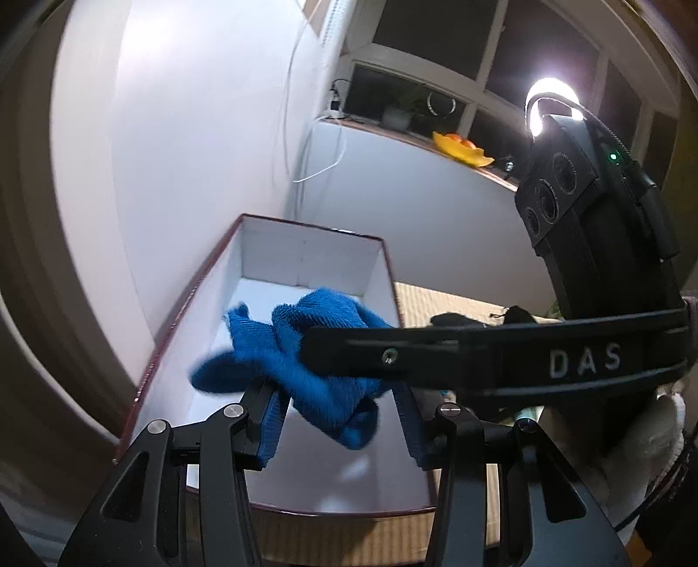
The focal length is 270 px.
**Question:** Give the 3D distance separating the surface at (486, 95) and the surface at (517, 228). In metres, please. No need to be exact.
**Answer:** It's about 0.90 metres.

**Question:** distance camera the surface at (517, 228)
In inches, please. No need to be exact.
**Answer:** Roughly 29 inches from the viewpoint.

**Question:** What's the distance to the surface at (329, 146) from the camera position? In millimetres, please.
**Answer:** Somewhere near 623 millimetres.

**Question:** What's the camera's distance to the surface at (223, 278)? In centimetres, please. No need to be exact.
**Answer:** 29 centimetres.

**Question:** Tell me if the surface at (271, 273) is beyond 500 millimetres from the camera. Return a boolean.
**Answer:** False

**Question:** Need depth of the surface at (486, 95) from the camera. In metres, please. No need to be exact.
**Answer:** I'd estimate 1.00 metres.

